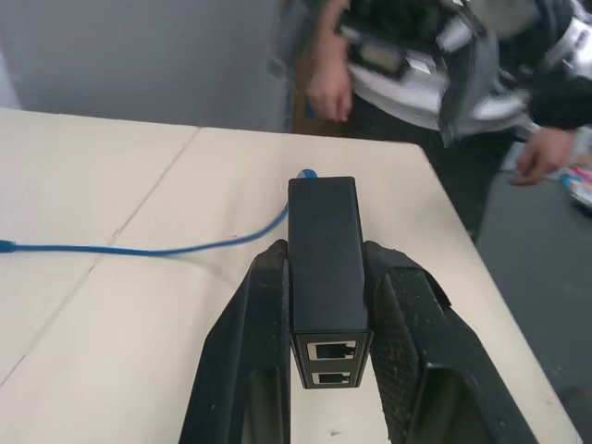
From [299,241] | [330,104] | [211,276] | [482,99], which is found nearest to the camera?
[299,241]

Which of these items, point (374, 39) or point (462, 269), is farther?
point (462, 269)

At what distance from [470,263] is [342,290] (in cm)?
32.9

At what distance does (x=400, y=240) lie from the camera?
14.99 inches

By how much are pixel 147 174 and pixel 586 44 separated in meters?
0.440

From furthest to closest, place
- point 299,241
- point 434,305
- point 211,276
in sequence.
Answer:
point 211,276 > point 299,241 > point 434,305

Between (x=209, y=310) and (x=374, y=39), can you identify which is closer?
(x=374, y=39)

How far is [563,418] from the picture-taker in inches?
9.58

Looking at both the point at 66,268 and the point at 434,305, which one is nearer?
the point at 434,305

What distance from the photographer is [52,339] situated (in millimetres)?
261

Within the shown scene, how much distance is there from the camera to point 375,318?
0.256ft

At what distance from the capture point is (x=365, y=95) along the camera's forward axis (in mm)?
701

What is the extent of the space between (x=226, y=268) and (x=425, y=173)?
0.348 m

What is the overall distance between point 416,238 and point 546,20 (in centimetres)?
21.7

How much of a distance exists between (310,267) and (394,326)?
0.025 metres

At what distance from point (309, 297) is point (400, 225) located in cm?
34.2

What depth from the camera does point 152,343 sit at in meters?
0.263

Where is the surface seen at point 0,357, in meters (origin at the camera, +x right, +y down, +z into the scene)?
(-0.203, 0.093, 0.248)

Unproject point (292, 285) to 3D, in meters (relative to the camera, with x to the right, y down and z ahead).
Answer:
(-0.001, 0.014, 0.083)

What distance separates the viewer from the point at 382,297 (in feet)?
0.245

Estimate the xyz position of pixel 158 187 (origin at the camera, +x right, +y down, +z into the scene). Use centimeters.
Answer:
(-16.2, -4.3, 42.9)

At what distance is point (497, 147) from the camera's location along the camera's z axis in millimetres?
745

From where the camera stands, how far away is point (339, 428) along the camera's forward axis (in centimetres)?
21.2
